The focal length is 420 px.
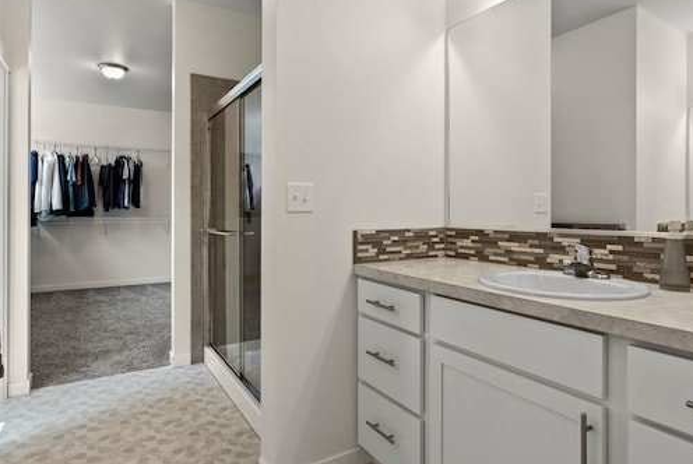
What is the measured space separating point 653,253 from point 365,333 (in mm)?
1011

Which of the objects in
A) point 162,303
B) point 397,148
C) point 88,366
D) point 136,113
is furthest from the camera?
point 136,113

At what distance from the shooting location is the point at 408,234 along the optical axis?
6.19 ft

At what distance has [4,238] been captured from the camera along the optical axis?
94.9 inches

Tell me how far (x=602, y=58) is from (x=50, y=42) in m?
4.43

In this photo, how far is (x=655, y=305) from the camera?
1040 mm

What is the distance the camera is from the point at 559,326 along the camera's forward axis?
1.03 m

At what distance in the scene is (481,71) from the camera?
1890mm

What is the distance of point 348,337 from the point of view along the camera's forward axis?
175cm

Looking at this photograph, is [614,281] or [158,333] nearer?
[614,281]

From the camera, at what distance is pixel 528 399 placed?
110 centimetres

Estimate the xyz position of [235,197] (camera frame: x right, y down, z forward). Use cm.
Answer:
(-69, -21, 253)

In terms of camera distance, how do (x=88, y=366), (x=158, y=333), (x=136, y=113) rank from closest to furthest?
1. (x=88, y=366)
2. (x=158, y=333)
3. (x=136, y=113)

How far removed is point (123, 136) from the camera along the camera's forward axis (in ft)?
19.4

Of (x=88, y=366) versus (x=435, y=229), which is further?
(x=88, y=366)

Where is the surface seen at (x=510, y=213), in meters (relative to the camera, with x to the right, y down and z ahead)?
(0.70, -0.08, 1.80)

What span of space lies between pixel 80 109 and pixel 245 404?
5337 mm

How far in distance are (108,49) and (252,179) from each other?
2.83m

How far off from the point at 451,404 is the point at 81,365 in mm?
2775

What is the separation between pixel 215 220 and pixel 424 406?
6.60 feet

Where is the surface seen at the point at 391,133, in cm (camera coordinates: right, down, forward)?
(20, -43, 182)

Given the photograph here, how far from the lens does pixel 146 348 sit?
331cm

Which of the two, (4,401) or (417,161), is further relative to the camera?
(4,401)
